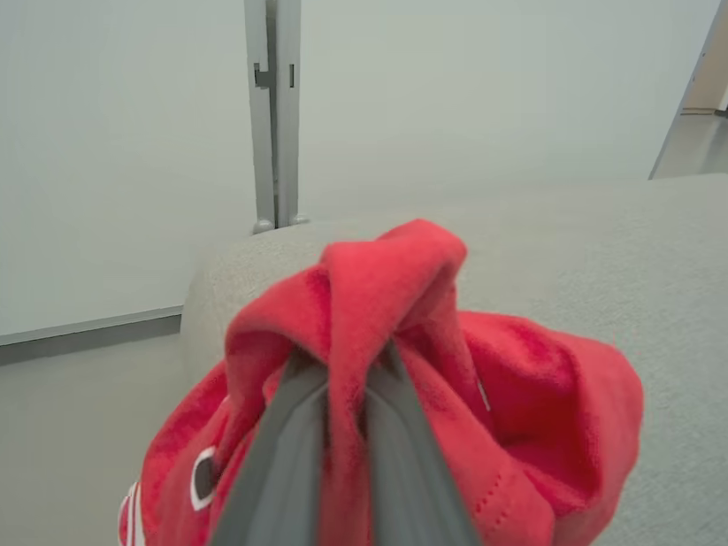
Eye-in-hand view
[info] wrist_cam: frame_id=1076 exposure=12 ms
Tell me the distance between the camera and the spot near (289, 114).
The depth is 0.719m.
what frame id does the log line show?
the frame id in the log is 1076.
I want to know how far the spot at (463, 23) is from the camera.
0.747m, roughly.
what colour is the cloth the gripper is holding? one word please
red
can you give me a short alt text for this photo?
gripper holding up a bunched red cloth
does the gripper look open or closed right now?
it looks closed, pinching some fabric.
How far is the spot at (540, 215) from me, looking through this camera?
Roughly 0.558m.
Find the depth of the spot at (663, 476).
I'd estimate 0.260m.
